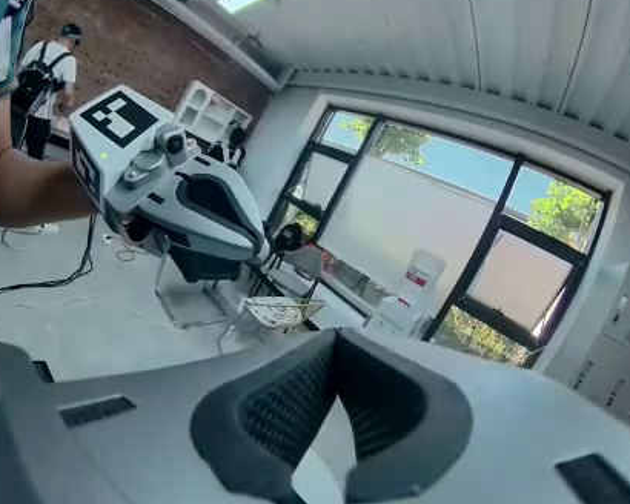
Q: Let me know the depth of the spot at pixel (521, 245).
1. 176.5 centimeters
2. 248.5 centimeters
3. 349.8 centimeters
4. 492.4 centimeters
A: 1
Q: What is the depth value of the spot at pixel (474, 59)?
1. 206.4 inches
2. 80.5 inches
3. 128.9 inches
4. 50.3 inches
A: 4
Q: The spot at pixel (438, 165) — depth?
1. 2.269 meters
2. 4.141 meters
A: 1
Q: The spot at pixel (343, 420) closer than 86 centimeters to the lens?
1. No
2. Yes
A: 1
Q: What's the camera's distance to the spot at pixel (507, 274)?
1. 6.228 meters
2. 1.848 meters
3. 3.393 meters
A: 2
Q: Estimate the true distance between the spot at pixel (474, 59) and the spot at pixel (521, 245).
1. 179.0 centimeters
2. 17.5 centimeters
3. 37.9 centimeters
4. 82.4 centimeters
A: 1
